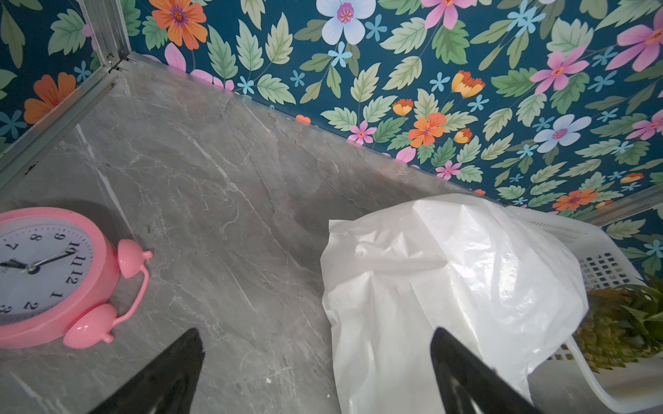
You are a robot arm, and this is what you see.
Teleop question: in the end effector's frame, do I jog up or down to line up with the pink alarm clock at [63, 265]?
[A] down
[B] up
[A] down
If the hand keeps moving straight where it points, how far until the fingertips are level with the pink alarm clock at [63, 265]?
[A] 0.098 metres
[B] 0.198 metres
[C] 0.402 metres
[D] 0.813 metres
[A] 0.098 metres
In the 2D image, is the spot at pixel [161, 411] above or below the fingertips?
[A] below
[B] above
[A] below
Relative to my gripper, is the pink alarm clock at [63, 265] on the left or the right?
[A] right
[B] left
[B] left
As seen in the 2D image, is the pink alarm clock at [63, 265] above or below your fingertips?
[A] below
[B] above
[B] above
